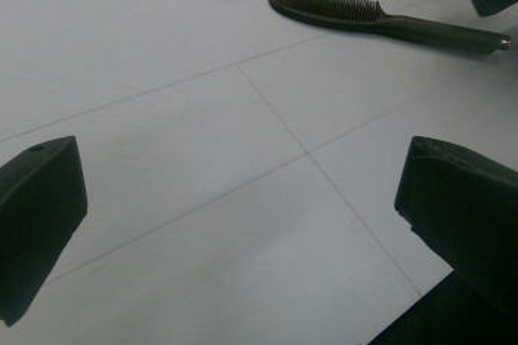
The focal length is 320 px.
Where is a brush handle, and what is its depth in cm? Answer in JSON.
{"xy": [413, 30], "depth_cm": 29.0}
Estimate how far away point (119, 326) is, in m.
0.153
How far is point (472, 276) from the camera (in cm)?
6.7
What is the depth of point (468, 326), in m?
0.175
